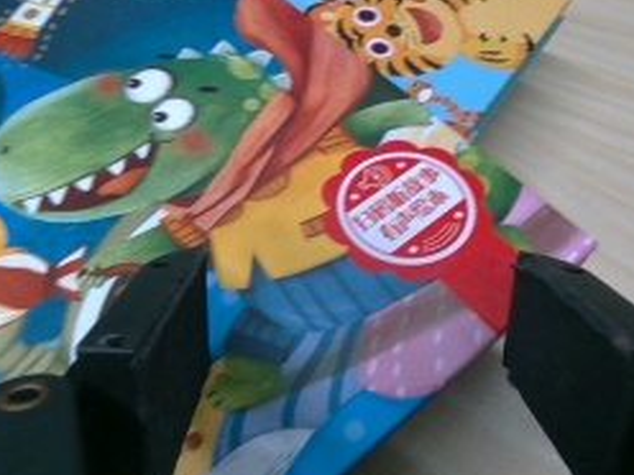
Input: The dinosaur book located at column 274, row 197 is how far from the camera? (in centimeters) Round it. Return JSON.
Output: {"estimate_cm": 12}
Input: Checking: how far is point column 428, row 422 from point column 443, row 8? (in centimeters) Round it. Return JSON.
Output: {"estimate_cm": 12}
Input: depth from camera for point column 49, row 98
(in centimeters) Round it. Return JSON.
Output: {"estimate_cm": 15}
Input: How far from the camera would you say point column 443, row 8 is? (in centimeters) Round it. Return JSON.
Output: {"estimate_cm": 18}
